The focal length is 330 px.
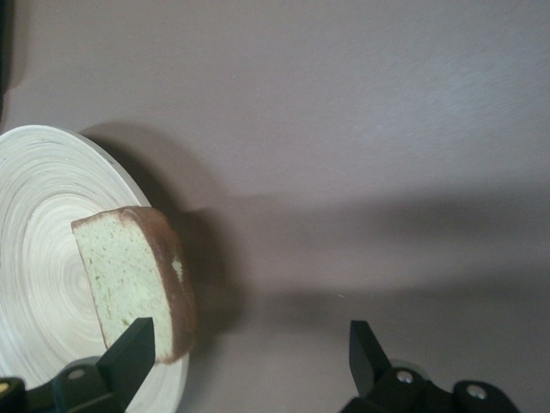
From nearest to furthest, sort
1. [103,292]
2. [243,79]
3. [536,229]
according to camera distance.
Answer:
[536,229], [243,79], [103,292]

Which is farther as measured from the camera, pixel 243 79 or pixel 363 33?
pixel 243 79

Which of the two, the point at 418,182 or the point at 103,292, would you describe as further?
the point at 103,292

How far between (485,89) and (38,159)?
0.344 m

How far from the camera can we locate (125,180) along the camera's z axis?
0.771 feet

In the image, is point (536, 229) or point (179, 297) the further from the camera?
point (179, 297)

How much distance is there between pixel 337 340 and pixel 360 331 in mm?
100

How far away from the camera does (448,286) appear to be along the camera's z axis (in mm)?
193

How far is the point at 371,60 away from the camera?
0.195 m

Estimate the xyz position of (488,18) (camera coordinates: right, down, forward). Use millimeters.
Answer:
(109, -97, 169)

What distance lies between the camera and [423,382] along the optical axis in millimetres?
102

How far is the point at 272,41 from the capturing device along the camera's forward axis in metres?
0.219

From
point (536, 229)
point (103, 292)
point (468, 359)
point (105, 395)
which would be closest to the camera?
point (105, 395)

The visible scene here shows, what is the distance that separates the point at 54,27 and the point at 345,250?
330mm

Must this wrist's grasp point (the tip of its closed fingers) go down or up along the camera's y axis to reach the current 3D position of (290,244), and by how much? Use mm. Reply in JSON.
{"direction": "up", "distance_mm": 34}

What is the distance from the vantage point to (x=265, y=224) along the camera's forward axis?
238mm

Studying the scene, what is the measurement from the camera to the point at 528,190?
171mm

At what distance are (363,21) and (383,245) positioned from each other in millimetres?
134

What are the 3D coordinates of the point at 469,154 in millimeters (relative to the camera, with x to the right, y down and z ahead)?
(105, -29, 180)

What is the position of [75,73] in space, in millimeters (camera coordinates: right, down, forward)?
(-185, -123, 301)

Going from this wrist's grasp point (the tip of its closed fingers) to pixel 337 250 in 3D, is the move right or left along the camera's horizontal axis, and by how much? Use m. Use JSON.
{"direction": "right", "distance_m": 0.050}

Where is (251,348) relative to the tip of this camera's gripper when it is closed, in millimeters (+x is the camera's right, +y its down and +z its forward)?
(-9, 49, 93)

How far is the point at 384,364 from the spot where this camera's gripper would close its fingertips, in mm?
69

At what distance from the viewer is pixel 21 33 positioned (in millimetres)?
326

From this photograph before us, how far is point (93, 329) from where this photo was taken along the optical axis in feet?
1.054

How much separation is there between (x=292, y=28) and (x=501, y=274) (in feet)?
0.629

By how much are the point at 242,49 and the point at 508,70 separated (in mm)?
159
